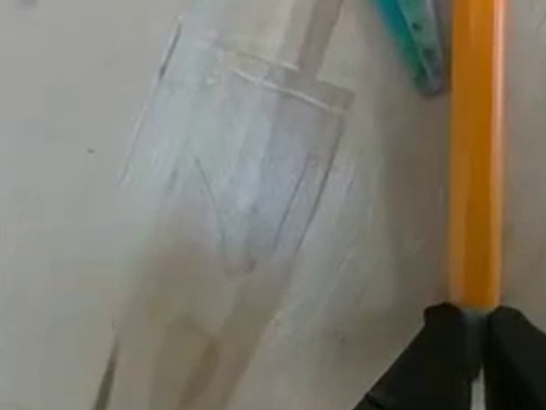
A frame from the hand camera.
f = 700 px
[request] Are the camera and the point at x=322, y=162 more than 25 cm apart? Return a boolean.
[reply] False
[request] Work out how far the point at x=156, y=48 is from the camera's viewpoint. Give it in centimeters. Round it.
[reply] 11 cm.
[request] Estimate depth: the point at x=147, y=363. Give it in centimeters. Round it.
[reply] 11 cm.
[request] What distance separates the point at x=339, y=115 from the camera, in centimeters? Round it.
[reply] 11 cm.
